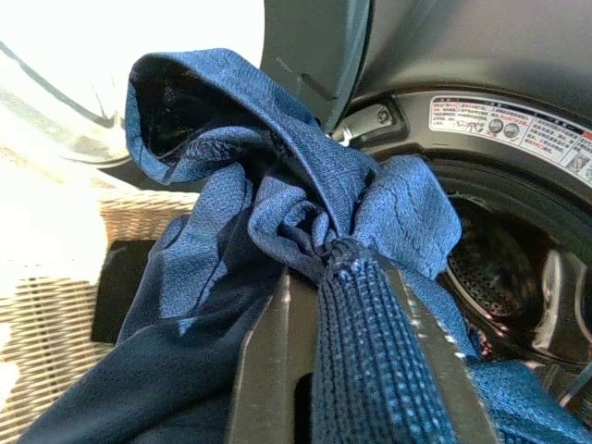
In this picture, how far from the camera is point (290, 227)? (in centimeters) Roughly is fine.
12 centimeters
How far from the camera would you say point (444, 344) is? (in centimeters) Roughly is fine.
7 centimeters
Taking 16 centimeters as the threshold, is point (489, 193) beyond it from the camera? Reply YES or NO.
YES
